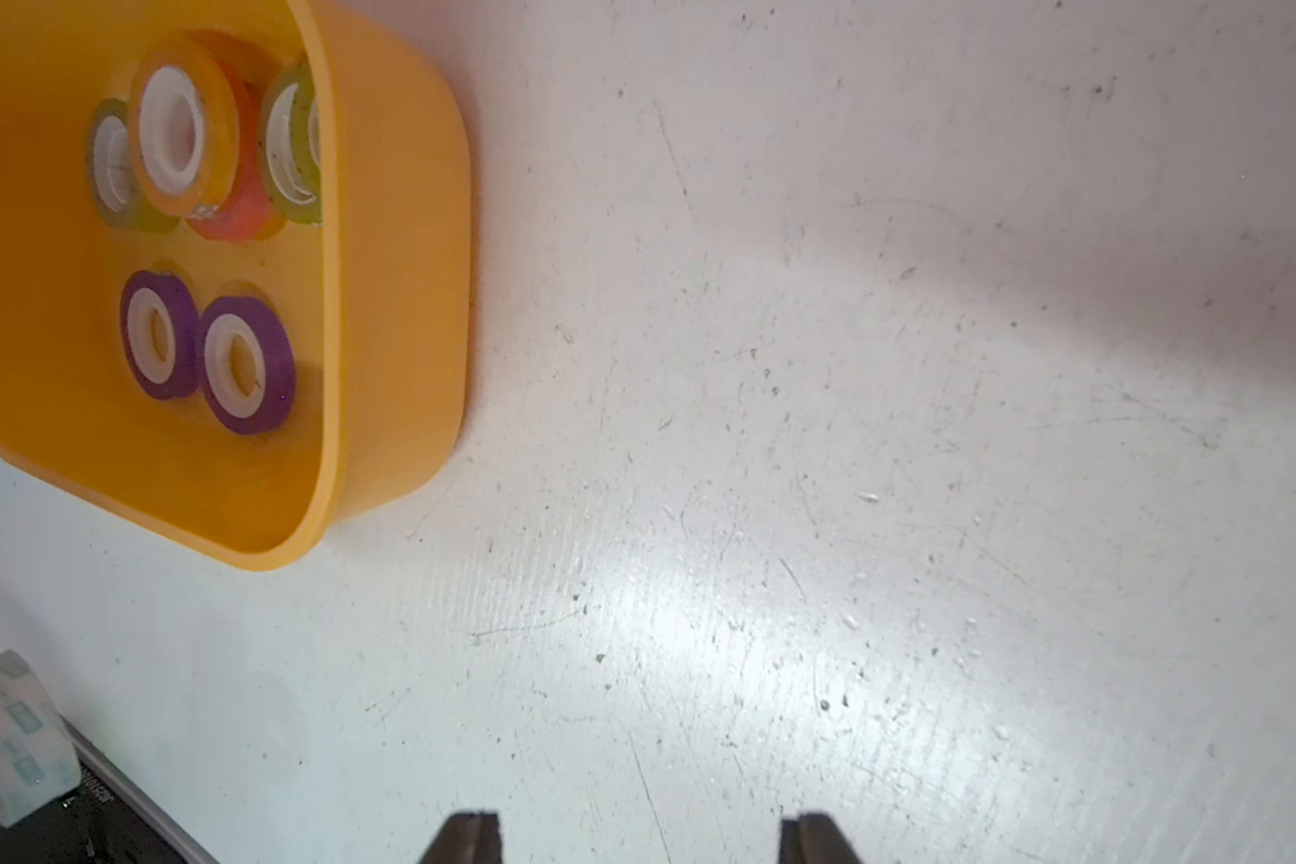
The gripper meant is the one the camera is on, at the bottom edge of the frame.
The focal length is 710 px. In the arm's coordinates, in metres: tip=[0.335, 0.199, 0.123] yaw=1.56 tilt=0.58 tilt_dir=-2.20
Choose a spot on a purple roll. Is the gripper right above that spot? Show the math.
Purple roll: at (246, 350)
Going straight down, the gripper lands at: (857, 599)
Offset right in the image ≈ -0.255 m
Offset up in the image ≈ 0.060 m
Image right, in the arm's axes = (cos(yaw), sin(yaw)) = (cos(1.56), sin(1.56)) = (0.011, 1.000)
Image up, in the arm's axes = (-sin(yaw), cos(yaw)) = (-1.000, 0.011)
Move = offset right × image right + offset up × image up = -0.255 × (0.011, 1.000) + 0.060 × (-1.000, 0.011) = (-0.063, -0.254) m
Goal = tip + move = (0.335, 0.199) + (-0.063, -0.254) = (0.272, -0.055) m
Length of the move = √((-0.063)² + (-0.254)²) = 0.262 m
Lined up (within 0.02 m)? 0.262 ≥ 0.02, so no
